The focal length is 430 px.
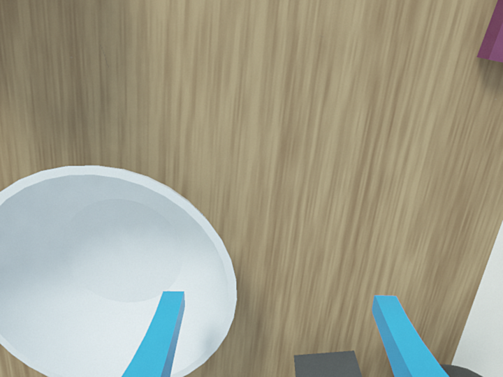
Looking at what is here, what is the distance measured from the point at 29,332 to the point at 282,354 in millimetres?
112

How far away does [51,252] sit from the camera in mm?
179

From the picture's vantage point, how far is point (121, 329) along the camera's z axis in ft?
0.618

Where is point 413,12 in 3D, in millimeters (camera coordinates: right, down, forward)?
(57, -62, 150)

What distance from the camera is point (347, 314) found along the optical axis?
199 mm

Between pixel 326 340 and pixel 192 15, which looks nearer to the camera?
pixel 192 15

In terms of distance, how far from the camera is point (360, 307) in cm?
19.8

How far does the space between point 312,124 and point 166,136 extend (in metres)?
0.057

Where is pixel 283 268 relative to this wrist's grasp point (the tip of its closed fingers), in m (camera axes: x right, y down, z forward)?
(0.005, -0.001, 0.048)

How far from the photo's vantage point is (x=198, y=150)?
0.169 m

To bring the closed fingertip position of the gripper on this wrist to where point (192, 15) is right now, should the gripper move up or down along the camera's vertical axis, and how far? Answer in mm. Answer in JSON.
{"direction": "up", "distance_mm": 97}

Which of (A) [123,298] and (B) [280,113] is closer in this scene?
(B) [280,113]

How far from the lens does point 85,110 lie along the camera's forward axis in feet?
0.534

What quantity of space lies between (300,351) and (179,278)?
2.81 inches

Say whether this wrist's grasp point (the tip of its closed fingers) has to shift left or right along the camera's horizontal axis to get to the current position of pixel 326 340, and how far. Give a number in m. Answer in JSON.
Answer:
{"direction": "right", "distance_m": 0.026}

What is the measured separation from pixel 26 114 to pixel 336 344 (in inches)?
6.64

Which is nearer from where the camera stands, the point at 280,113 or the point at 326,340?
the point at 280,113

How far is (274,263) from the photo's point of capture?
189 mm

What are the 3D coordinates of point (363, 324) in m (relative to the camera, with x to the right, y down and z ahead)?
(0.053, 0.064, 0.201)

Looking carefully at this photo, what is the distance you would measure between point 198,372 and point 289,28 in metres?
0.164

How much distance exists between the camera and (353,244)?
185 mm

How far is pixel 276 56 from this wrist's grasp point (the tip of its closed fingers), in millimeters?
86

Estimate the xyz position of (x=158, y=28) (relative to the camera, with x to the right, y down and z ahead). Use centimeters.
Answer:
(-3.3, -5.7, 15.2)

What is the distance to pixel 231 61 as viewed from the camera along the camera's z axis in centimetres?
15.6

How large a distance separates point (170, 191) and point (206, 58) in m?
0.051
